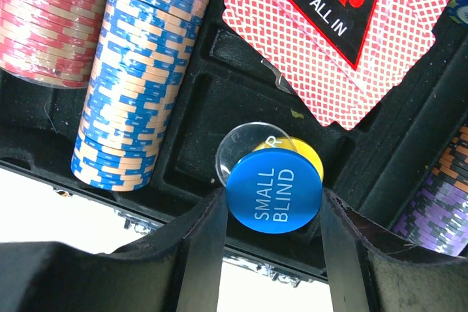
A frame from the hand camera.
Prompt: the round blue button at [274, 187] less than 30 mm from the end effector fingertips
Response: yes

